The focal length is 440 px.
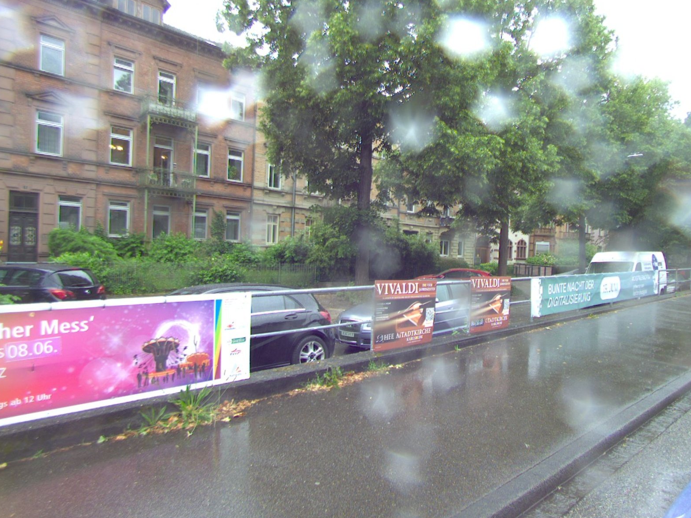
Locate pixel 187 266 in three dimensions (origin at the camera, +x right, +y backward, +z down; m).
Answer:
(-6.51, -18.36, 0.31)

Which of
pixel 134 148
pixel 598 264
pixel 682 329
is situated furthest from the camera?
pixel 134 148

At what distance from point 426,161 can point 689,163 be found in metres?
25.2

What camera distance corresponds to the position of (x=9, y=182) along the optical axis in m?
20.0

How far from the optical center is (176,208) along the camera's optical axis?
2478 cm

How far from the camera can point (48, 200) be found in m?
21.0

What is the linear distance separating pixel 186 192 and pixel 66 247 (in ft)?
26.4

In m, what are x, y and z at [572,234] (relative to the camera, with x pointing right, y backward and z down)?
(30.23, -56.79, -3.12)

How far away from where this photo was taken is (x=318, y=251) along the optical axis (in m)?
22.8

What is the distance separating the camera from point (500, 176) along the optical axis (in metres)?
14.4

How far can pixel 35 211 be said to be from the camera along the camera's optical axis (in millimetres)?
20845

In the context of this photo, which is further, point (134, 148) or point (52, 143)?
point (134, 148)

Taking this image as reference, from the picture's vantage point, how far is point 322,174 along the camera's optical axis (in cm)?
1680

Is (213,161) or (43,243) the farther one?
(213,161)

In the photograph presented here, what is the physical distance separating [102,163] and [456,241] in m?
30.2

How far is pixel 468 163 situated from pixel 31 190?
19734 mm

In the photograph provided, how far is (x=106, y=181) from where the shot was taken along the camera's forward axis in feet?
73.6

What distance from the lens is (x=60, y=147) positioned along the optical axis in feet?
70.0

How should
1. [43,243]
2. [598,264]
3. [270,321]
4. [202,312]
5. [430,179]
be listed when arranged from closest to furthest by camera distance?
[202,312], [270,321], [430,179], [598,264], [43,243]

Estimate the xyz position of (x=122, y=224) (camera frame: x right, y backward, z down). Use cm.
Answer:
(-1191, -2387, -178)

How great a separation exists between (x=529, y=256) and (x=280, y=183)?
114ft

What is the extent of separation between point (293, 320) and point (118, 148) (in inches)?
933

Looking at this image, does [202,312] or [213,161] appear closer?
[202,312]
